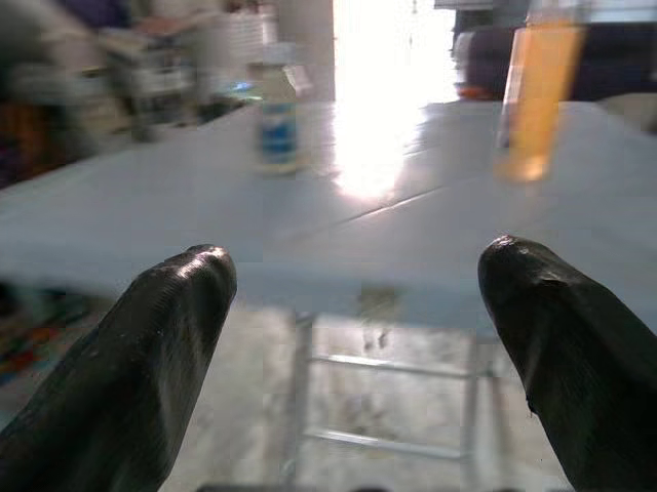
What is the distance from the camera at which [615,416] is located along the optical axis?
6.0 cm

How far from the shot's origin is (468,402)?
0.852 meters

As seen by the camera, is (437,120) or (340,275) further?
(437,120)

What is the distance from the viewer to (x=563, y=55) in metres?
0.390

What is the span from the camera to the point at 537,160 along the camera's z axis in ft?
1.433

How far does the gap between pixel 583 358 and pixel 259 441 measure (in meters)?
1.044

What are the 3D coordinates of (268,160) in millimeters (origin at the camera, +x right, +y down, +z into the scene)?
(-72, -96, 467)

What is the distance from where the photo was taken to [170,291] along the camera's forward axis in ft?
0.236

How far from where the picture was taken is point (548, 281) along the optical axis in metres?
0.075

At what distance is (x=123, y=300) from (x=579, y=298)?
0.076m

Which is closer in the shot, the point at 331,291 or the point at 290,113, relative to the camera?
the point at 331,291

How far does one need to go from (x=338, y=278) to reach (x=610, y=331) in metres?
0.228

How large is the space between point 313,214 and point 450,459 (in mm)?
747

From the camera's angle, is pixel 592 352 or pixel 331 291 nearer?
pixel 592 352

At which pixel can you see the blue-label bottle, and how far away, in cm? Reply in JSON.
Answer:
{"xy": [277, 122], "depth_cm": 44.5}

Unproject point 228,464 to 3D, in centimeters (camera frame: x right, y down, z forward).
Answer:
(-23.4, 49.4, 93.5)

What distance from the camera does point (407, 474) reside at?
0.898 meters

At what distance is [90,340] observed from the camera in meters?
0.062
